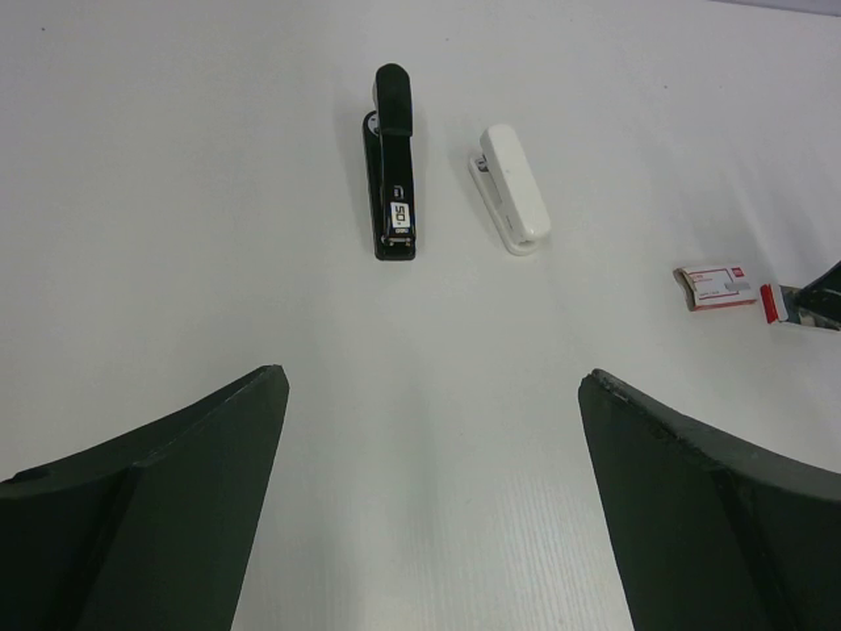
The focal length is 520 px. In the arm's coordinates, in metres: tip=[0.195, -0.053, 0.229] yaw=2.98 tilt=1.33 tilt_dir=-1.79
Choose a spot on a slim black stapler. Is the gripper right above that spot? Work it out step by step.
Slim black stapler: at (386, 128)
Spot straight below the gripper: (368, 486)
Error right in the picture ≈ -0.004 m
Error up in the picture ≈ 0.254 m
Picture right, in the arm's axes = (cos(yaw), sin(yaw)) = (cos(2.98), sin(2.98)) = (-0.987, 0.161)
Picture up, in the arm's axes = (-sin(yaw), cos(yaw)) = (-0.161, -0.987)
Move = error right · picture right + error up · picture up = -0.004 · (-0.987, 0.161) + 0.254 · (-0.161, -0.987) = (-0.037, -0.251) m
Goal = tip + move = (0.195, -0.053) + (-0.037, -0.251) = (0.158, -0.304) m
Length of the move = √((-0.037)² + (-0.251)²) = 0.254 m
Lined up (within 0.02 m)? 0.254 ≥ 0.02, so no
